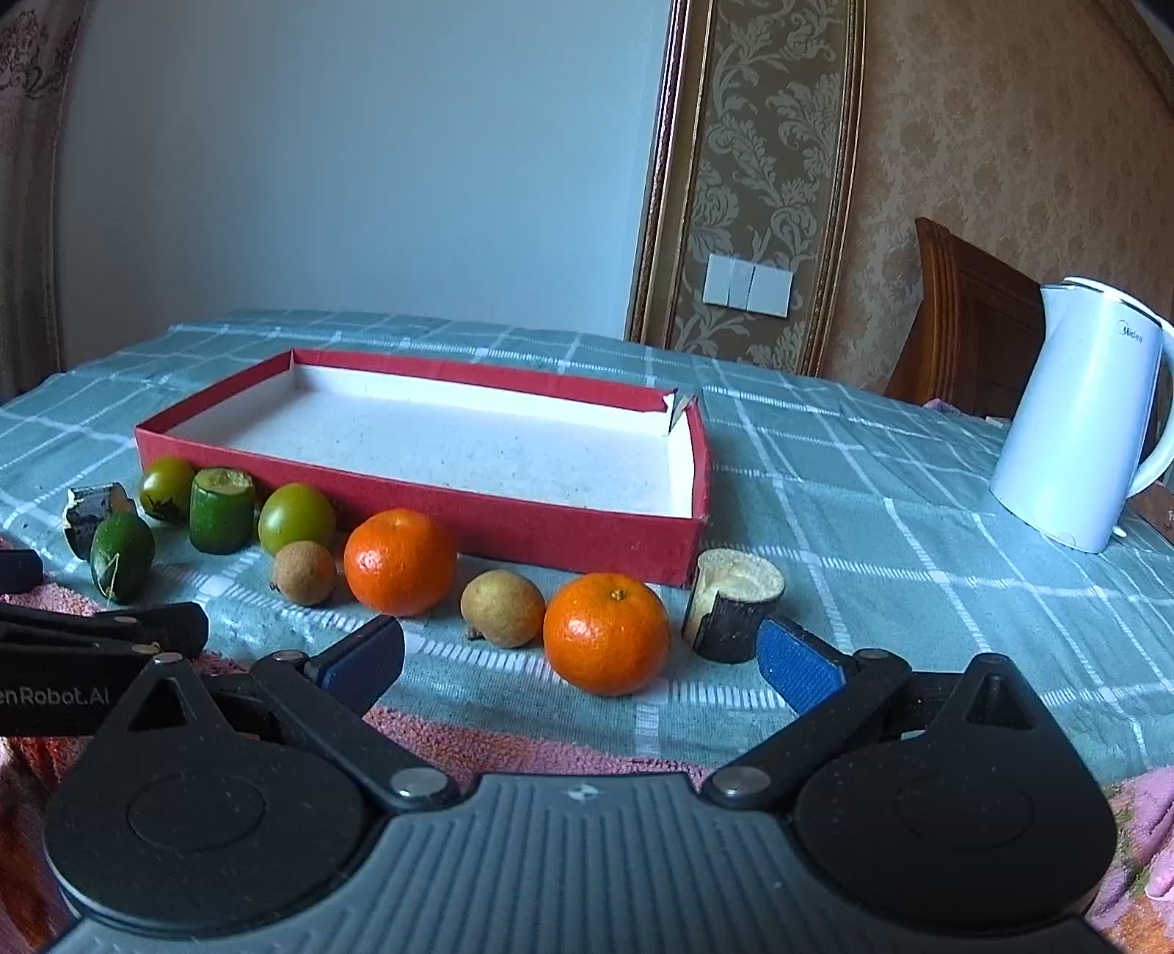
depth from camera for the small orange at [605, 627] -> 16.4 cm or so.
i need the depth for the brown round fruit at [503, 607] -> I'd say 18.0 cm.
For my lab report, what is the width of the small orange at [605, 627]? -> Close to 4.0 cm.
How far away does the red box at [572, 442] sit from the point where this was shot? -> Roughly 36.2 cm from the viewpoint.
